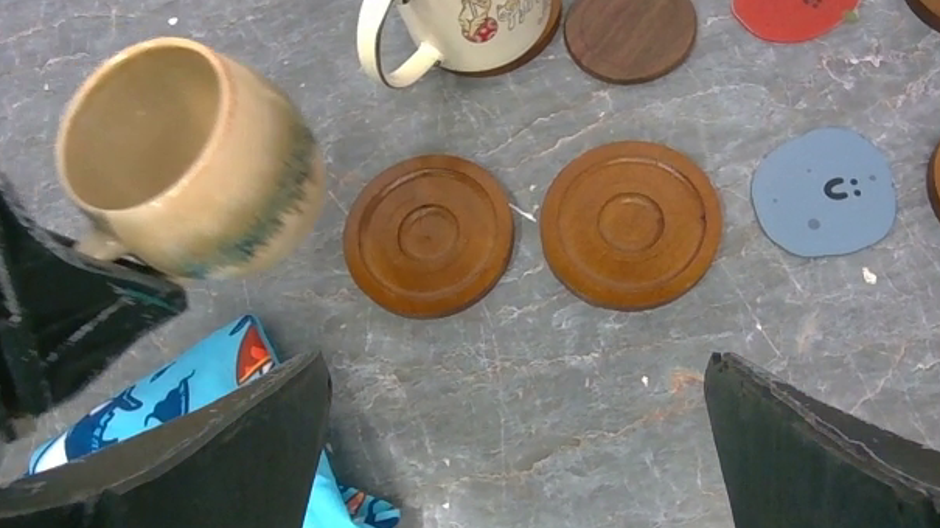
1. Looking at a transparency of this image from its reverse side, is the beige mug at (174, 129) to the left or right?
right
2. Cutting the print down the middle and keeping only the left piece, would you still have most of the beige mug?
yes
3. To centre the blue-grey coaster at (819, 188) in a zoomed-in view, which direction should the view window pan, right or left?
right
